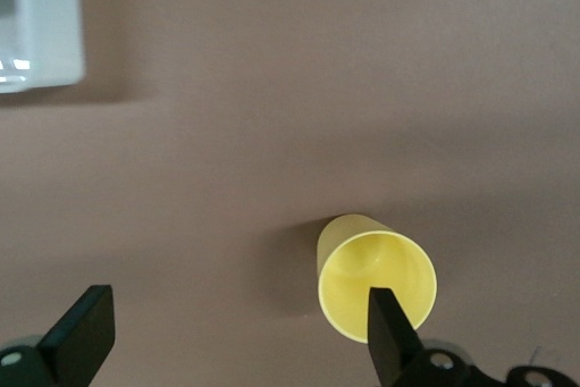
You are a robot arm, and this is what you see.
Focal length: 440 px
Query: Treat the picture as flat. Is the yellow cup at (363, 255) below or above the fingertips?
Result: In the picture, the yellow cup at (363, 255) is above the fingertips.
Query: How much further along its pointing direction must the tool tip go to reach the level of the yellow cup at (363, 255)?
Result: About 0.195 meters along the axis.
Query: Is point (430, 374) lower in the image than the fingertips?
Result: Yes.
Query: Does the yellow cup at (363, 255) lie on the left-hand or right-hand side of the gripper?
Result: right
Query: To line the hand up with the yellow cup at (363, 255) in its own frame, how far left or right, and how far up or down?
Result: Move the gripper 0.089 meters to the right and 0.044 meters down.
